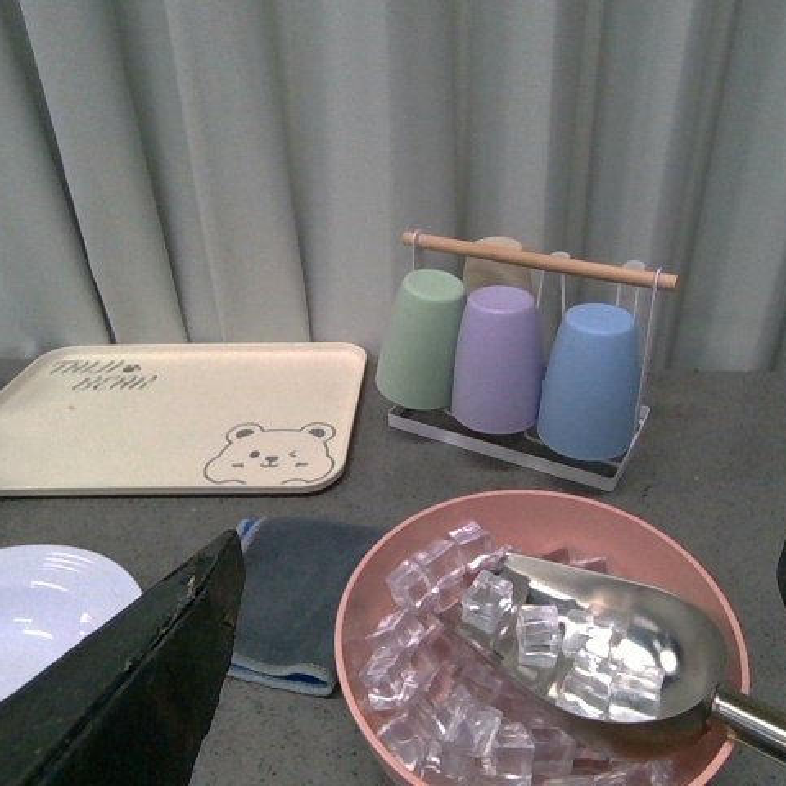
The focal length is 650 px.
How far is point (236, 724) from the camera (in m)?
0.38
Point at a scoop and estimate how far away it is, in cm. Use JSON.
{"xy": [667, 626], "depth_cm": 31.7}
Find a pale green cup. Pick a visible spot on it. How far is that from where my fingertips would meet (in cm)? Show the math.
Where the fingertips would meet: at (495, 547), depth ~ 10.0 cm
Pale green cup: at (416, 359), depth ~ 56.0 cm
Ahead = object depth - fingertip depth = 56.0 - 10.0 = 46.0 cm
Right of the fingertips ~ -3.2 cm
Down from the fingertips ~ -5.8 cm
Straight-line distance = sqrt(ahead**2 + right**2 + down**2) = sqrt(46.0**2 + (-3.2)**2 + (-5.8)**2) = 46.5 cm
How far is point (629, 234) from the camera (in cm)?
70.0
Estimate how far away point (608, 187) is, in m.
0.69
